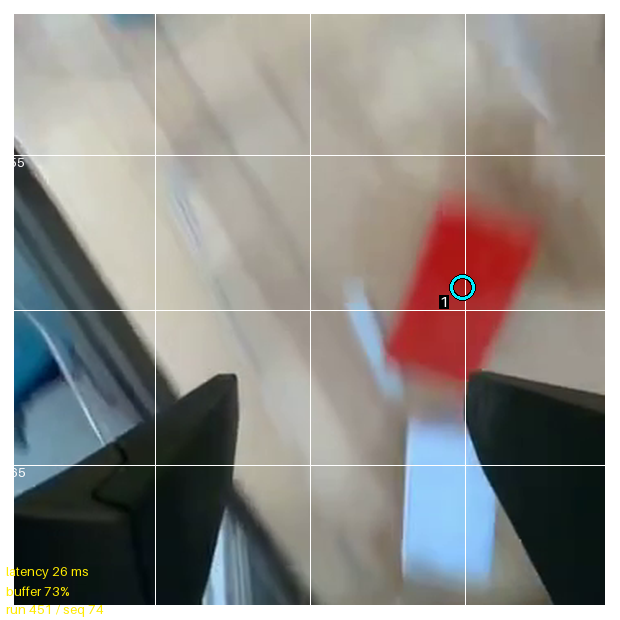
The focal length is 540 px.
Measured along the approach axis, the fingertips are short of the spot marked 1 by 3.0 inches.
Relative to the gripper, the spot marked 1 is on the right.
